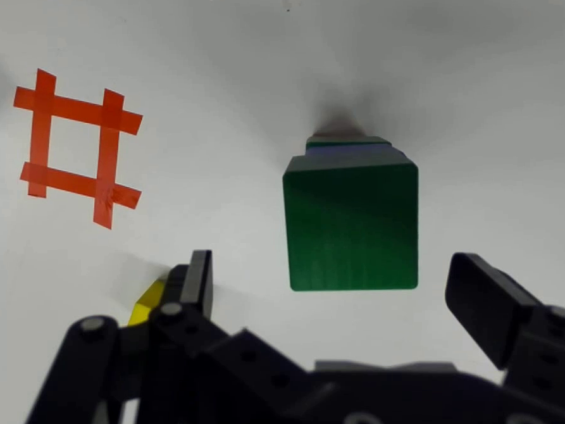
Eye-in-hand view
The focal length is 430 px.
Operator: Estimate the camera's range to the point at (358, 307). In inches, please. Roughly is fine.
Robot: 16in.
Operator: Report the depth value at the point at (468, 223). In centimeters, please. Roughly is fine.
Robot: 37cm.
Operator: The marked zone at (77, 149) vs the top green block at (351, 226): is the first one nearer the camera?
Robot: No.
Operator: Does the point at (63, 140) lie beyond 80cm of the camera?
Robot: No.
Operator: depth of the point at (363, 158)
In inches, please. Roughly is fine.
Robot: 7in.
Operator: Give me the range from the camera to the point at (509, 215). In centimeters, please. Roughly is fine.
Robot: 37cm.
